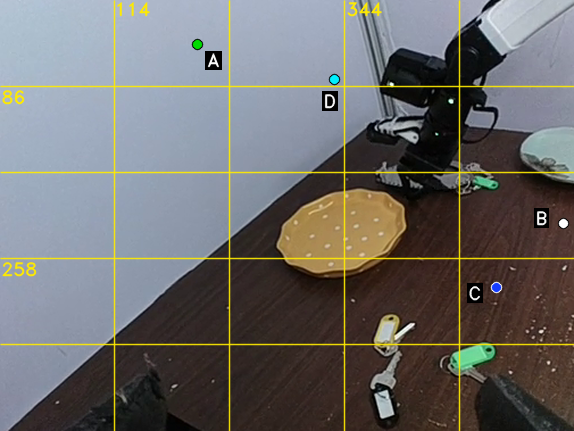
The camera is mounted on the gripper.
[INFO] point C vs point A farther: Point A.
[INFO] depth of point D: 79.3 centimetres.
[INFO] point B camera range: 43.4 centimetres.
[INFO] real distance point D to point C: 56.8 centimetres.
